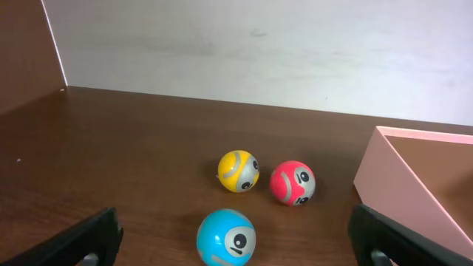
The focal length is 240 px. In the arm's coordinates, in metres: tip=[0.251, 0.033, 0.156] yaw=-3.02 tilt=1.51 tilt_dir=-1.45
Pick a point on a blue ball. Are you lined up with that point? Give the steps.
Blue ball: pixel (226, 236)
Spot straight below the gripper: below the picture
Offset right in the picture ≈ -0.003 m
Offset up in the picture ≈ 0.078 m
Picture right, in the arm's axes = (cos(yaw), sin(yaw)) = (cos(-3.02), sin(-3.02)) = (-0.993, -0.121)
Picture up, in the arm's axes = (-sin(yaw), cos(yaw)) = (0.121, -0.993)
Move = offset right × picture right + offset up × picture up = -0.003 × (-0.993, -0.121) + 0.078 × (0.121, -0.993) = (0.012, -0.077) m
Target = tip + move = (0.251, 0.033) + (0.012, -0.077) = (0.263, -0.044) m
Length of the move = √(0.012² + (-0.077)²) = 0.078 m
Lined up (within 0.02 m)? 0.078 ≥ 0.02, so no
